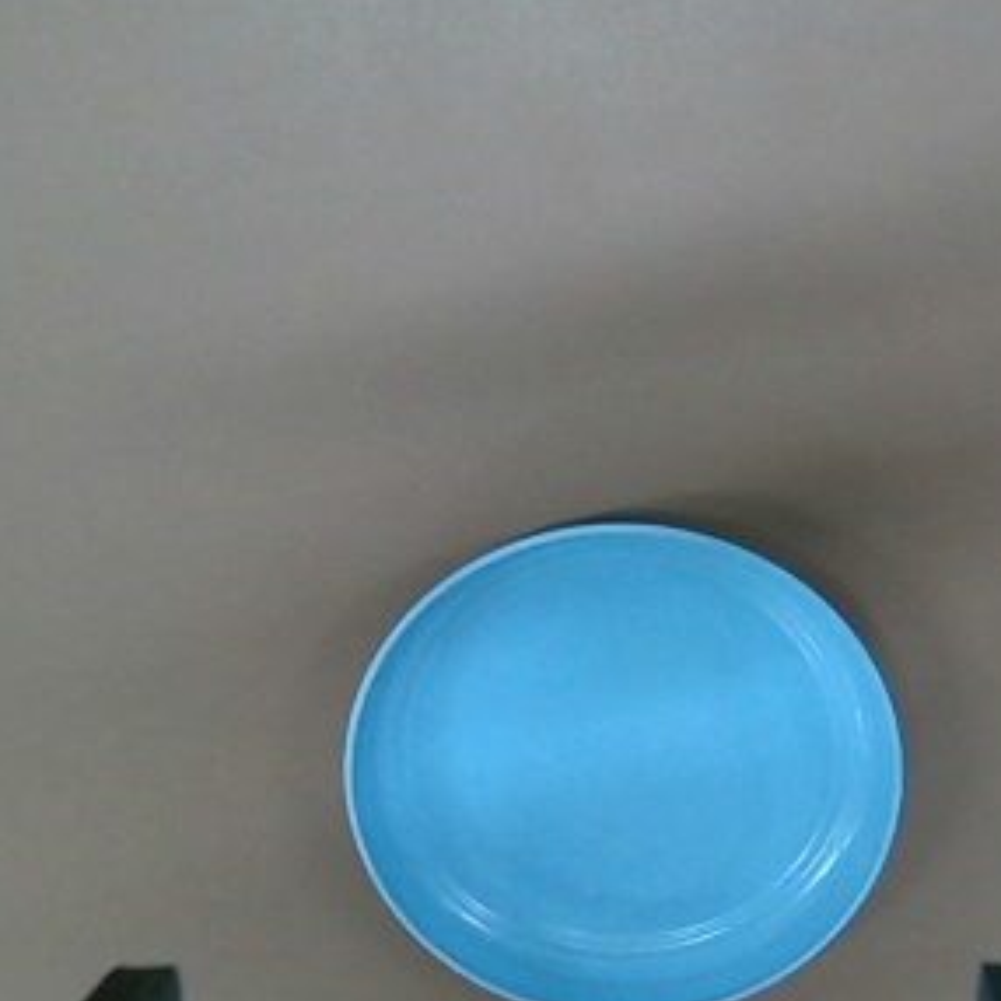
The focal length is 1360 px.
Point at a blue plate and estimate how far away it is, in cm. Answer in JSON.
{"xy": [624, 747], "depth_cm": 49.7}
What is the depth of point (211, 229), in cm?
44.8
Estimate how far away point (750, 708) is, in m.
0.493
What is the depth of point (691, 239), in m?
0.452
